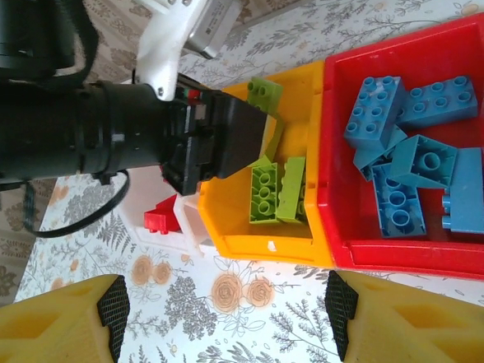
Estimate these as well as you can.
Operator: If a tool must reach the green lego seen at [290, 210] from the side facing the blue lego seen at [463, 202], is that right or left, from the camera's view?
A. right
B. left
Robot: A
Operator: Pushing the red container seen at [443, 52] from its left side in the image, would it travel toward the middle or the edge of the photo?
A. the edge
B. the middle
Robot: A
Operator: To keep a napkin apart from the blue lego seen at [463, 202], which side of the photo, left or right, should it be placed on?
A. right
B. left
Robot: B
